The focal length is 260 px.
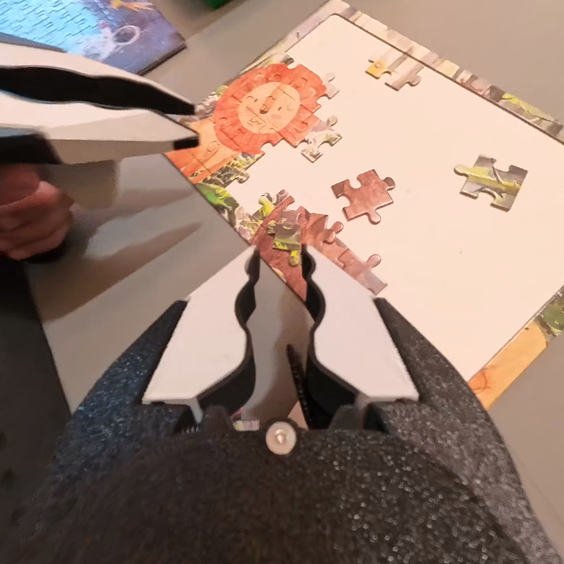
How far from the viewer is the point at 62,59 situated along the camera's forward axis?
0.127m

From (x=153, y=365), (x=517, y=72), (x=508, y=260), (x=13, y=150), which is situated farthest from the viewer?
(x=517, y=72)

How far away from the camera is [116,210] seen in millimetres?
208

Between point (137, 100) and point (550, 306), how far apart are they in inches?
10.39

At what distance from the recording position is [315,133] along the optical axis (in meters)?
0.199

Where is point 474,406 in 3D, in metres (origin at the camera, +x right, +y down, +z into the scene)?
(0.045, 0.029, 0.061)

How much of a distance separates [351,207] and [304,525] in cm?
17.2

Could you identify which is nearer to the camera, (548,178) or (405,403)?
(405,403)

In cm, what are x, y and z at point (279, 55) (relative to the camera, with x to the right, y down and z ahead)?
(-0.2, -20.4, 22.4)

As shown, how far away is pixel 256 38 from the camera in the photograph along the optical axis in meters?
0.232

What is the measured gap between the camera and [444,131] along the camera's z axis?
0.184m

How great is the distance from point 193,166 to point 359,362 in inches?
7.97

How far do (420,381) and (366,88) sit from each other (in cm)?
23.3

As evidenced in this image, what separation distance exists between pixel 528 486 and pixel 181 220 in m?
0.260

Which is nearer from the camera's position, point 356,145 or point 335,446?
point 335,446

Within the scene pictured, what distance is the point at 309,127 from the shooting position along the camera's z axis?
0.201 metres

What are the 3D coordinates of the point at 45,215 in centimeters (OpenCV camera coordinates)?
(-14.9, -4.3, 16.3)

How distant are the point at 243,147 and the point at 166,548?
0.224 meters

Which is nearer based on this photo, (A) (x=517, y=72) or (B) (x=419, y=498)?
(B) (x=419, y=498)

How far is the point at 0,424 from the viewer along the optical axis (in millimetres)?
158

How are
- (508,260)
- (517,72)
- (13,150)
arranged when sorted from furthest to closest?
(517,72) → (508,260) → (13,150)

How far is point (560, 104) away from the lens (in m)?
0.176

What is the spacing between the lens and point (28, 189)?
12.1 cm
